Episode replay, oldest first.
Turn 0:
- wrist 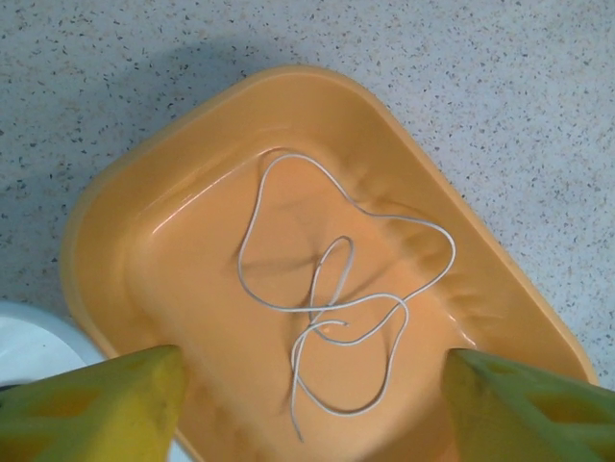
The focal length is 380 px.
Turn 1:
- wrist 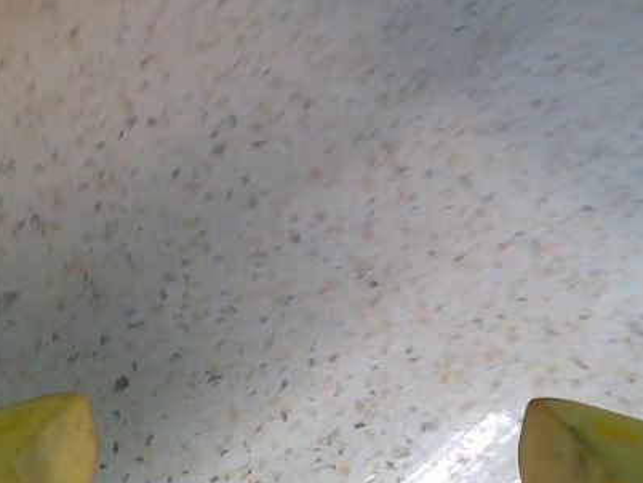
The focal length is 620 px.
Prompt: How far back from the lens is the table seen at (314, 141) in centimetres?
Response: 19.2 cm

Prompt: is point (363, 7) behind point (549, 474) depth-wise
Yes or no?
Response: yes

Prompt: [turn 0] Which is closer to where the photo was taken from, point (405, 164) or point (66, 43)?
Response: point (405, 164)

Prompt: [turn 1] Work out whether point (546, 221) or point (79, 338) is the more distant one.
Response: point (546, 221)

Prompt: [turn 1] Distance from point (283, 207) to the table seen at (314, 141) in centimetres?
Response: 2.3 cm

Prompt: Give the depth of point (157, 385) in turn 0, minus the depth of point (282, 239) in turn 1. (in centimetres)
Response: -10.4 cm

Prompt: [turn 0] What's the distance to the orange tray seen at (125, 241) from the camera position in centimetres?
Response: 18.2 cm

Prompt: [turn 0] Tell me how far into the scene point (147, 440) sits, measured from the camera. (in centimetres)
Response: 7.5 cm

